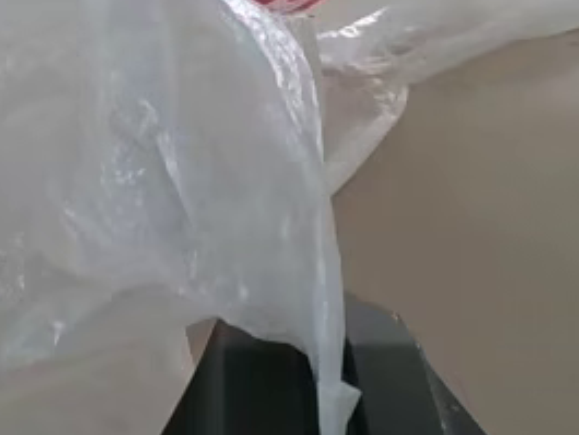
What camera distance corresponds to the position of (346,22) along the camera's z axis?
26.8 centimetres

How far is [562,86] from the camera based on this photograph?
26.9 centimetres

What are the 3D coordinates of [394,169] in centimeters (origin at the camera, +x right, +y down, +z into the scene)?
(2.7, -1.2, 23.3)

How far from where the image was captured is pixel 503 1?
28.5 centimetres

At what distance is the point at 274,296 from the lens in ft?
0.265

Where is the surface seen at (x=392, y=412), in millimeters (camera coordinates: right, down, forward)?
(8, 15, 68)

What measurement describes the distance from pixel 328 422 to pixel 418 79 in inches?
8.54

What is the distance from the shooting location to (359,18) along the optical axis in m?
0.269

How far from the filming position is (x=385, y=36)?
0.888 ft

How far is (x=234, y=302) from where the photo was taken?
8.2 centimetres

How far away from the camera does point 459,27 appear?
281mm

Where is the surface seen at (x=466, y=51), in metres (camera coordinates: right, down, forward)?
(0.056, -0.053, 0.284)

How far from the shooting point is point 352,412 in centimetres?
6.9
